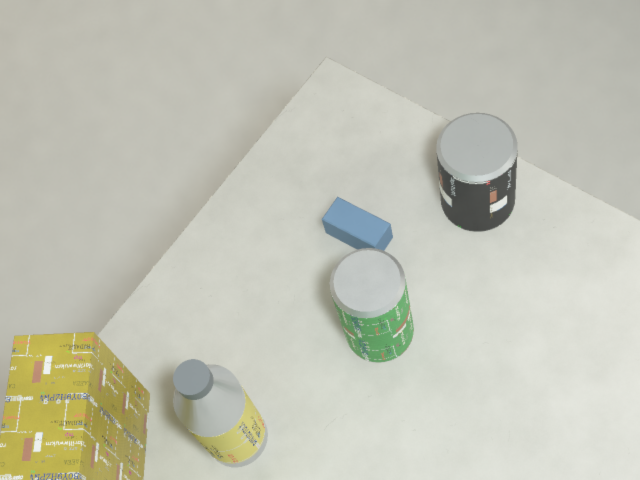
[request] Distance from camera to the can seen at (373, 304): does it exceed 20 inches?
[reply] Yes.
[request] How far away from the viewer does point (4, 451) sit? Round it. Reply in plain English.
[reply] That's 33 inches.
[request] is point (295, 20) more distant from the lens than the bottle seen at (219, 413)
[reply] Yes.
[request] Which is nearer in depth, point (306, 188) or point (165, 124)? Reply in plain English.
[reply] It looks like point (306, 188) is nearer.
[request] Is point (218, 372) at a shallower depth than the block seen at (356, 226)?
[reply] Yes.
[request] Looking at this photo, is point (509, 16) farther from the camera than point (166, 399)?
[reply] Yes.
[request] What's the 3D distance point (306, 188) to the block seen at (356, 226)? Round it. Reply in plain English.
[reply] About 4 inches apart.
